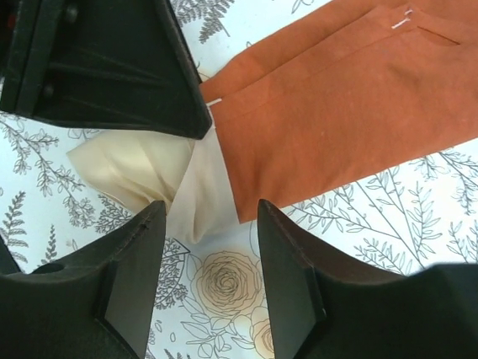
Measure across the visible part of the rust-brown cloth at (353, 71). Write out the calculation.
Actual size ~ 9.1 cm
Endpoints: (329, 3), (388, 166)
Apparent size = sqrt((388 - 329)**2 + (166 - 3)**2) = 173 px
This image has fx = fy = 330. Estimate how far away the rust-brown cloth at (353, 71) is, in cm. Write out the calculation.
Depth = focal length * actual size / apparent size = 330 * 9.1 / 173 = 17.4 cm
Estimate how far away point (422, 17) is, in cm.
16.7
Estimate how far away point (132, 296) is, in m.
0.090
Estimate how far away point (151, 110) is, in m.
0.142
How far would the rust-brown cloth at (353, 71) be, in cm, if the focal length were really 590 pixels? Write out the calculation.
Depth = focal length * actual size / apparent size = 590 * 9.1 / 173 = 31.0 cm
